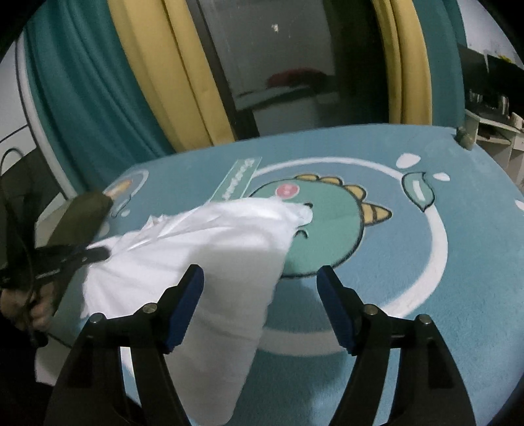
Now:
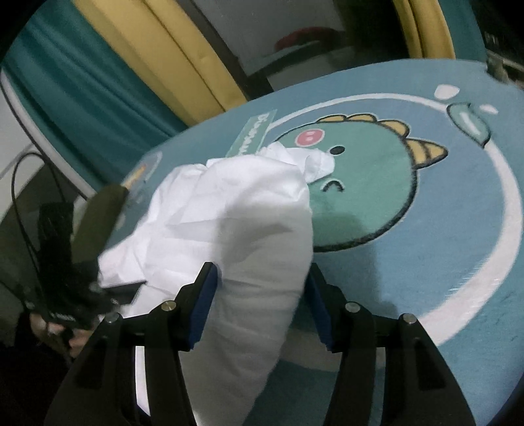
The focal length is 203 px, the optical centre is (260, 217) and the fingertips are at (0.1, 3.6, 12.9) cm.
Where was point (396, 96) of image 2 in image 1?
[362, 162]
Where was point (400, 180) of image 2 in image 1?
[350, 233]
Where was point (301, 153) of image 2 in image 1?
[280, 204]
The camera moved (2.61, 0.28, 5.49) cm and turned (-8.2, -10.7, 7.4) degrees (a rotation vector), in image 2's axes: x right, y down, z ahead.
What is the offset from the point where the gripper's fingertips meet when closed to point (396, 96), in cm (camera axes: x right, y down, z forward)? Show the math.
Match in image 1: (362, 162)
Lens distortion: too large to triangulate
Depth ~ 16.7 cm
Right of the camera ~ 16.0 cm
Down from the camera ~ -14.3 cm
From the fingertips = (right, down, depth) - fingertips = (16.0, -14.3, 16.7) - (0.1, 3.6, 12.9) = (15.9, -17.9, 3.8) cm
Is that point where the fingertips would close? no
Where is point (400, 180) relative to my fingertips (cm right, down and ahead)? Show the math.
Match in image 1: (350, 233)
Lens distortion: too large to triangulate
Depth ~ 11.6 cm
Right of the camera ~ 9.8 cm
Down from the camera ~ -2.6 cm
From the fingertips = (right, down, depth) - fingertips = (9.8, -2.6, 11.6) - (0.1, 3.6, 12.9) = (9.7, -6.2, -1.3) cm
Is that point where the fingertips would close? no
